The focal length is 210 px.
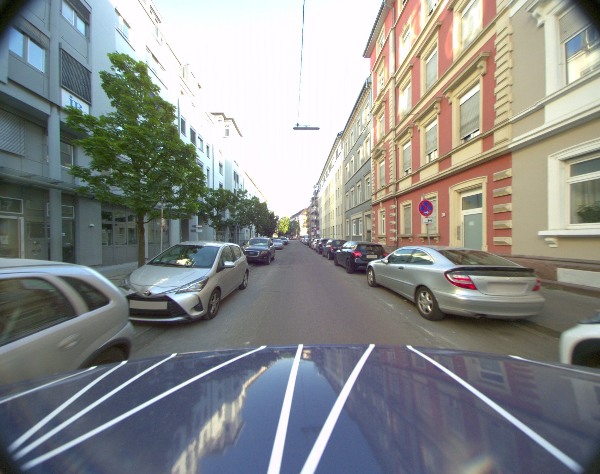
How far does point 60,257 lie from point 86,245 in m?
1.97

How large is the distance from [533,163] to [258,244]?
45.4 feet

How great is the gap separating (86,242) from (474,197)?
17.2 metres

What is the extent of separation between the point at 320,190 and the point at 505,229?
49.1 meters

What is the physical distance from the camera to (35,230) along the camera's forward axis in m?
9.97

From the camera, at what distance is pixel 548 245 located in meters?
5.51

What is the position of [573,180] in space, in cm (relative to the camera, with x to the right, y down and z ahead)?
(701, -152, 542)

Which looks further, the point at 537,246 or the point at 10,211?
the point at 10,211

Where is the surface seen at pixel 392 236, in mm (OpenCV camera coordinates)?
(6147, -170, 14127)

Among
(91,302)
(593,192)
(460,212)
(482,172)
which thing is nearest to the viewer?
(91,302)

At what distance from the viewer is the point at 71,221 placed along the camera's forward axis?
9.53 meters

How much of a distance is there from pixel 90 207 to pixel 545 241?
17.4 meters

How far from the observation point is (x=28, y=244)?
7.97 meters

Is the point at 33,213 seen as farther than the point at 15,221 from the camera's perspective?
Yes

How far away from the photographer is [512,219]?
6.51 meters

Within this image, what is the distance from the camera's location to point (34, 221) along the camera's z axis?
9746mm

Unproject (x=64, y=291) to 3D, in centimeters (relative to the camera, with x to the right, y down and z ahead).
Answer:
(-205, 46, 183)

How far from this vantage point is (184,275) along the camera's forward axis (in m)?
4.18

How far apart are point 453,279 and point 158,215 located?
446 inches

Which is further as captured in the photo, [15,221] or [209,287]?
[15,221]

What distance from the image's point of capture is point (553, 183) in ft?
18.0

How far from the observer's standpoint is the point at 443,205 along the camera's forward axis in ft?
31.2

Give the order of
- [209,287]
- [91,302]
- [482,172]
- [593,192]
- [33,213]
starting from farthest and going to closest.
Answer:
1. [33,213]
2. [482,172]
3. [593,192]
4. [209,287]
5. [91,302]
